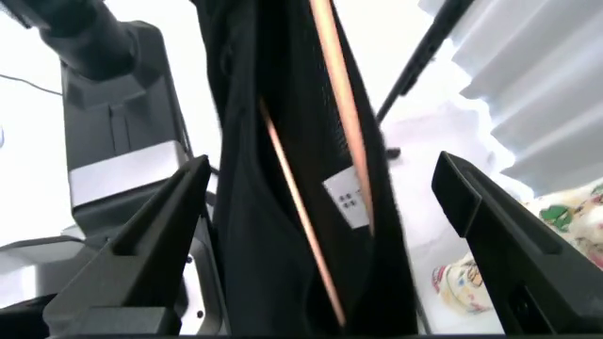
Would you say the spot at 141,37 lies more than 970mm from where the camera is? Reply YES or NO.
NO

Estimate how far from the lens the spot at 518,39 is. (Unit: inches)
42.8in

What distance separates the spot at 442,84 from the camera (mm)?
1384mm

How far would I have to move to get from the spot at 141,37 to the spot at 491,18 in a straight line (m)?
1.306m

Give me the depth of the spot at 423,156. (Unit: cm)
125.4cm

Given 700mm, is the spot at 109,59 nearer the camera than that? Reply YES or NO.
YES

